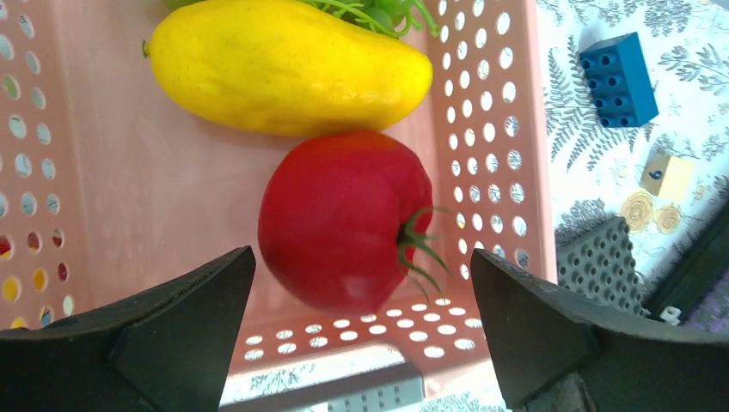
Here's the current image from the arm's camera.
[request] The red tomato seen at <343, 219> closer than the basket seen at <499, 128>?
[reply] yes
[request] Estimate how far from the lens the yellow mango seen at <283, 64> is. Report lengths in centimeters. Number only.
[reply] 14.2
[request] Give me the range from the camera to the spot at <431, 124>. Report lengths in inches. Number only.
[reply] 8.7
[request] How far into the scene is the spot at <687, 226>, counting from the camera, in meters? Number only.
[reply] 0.342
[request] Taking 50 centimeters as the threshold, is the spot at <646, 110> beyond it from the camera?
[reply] no
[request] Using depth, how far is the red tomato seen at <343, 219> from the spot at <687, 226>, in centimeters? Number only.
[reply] 37.3
